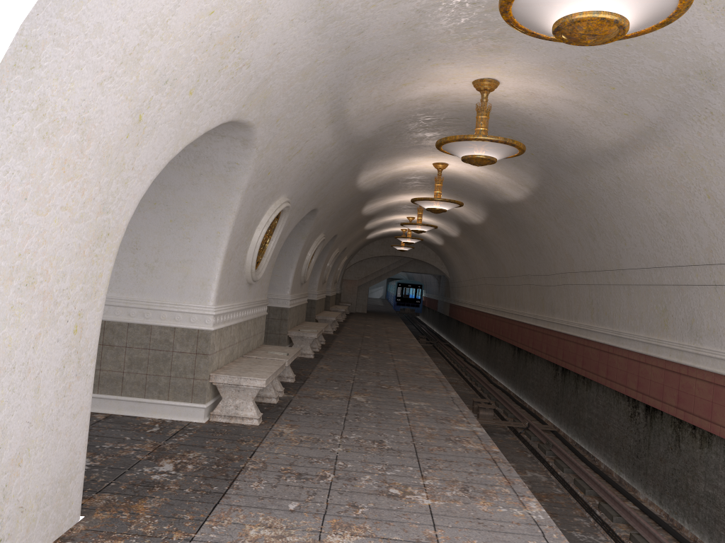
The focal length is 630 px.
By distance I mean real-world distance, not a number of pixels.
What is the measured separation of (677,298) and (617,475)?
3.23 m

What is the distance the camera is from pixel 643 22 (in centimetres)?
342

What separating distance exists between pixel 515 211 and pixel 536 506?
9167mm

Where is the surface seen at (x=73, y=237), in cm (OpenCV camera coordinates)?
(-153, -18, 333)

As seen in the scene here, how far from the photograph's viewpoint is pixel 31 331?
3103 millimetres

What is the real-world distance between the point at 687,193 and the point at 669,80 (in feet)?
5.74

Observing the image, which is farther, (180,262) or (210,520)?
(180,262)

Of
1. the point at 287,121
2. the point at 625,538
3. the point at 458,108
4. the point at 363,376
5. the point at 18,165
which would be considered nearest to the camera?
the point at 18,165

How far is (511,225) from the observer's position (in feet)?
47.6

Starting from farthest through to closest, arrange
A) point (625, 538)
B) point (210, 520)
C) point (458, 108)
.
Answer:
point (458, 108), point (625, 538), point (210, 520)

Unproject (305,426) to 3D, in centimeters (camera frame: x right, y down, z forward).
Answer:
(-62, 169, 683)

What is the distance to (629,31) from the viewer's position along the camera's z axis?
350cm

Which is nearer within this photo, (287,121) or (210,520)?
(210,520)

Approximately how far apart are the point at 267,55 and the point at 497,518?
12.1ft

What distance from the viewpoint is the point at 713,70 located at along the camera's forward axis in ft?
16.7

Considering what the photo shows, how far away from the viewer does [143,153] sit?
12.4ft

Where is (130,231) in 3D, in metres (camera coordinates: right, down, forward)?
(-2.43, -0.42, 6.59)

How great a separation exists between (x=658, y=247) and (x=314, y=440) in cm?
514

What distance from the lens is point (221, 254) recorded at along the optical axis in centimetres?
661

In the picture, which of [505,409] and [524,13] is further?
[505,409]

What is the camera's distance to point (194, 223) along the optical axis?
257 inches

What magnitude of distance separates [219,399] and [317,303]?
11814mm

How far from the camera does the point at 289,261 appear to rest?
12.6m
